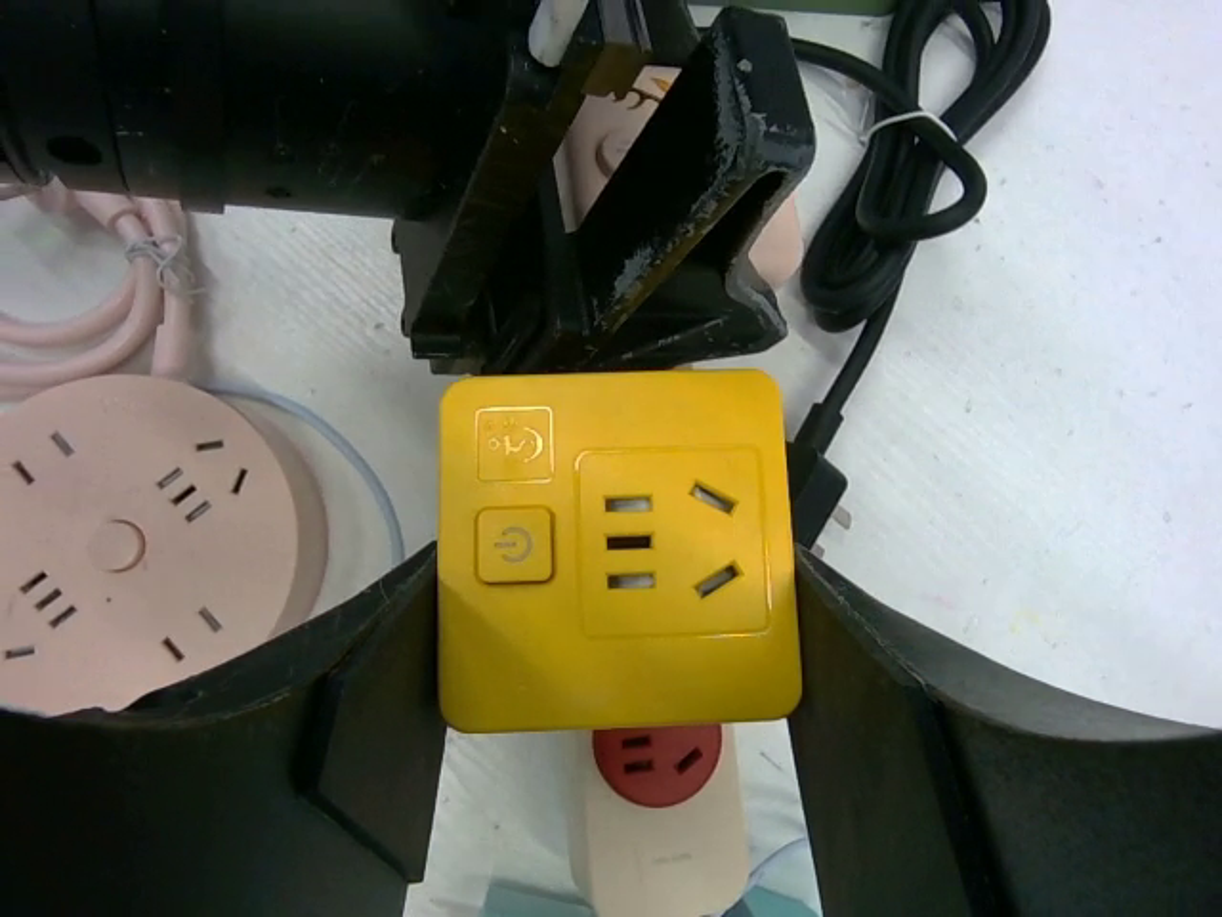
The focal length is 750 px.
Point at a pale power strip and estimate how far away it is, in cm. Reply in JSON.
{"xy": [163, 520], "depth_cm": 21.3}
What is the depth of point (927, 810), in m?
0.072
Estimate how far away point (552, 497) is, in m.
0.120
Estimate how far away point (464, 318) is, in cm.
14.8
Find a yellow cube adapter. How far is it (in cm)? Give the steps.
Location: (617, 545)
Opposite edges: (439, 556), (791, 545)
Span in pixels = sqrt((791 - 439)^2 + (556 - 545)^2) = 352 px
Actual span: about 5.6 cm
Distance = focal length * actual span / span in pixels = 750 * 5.6 / 352 = 11.9 cm
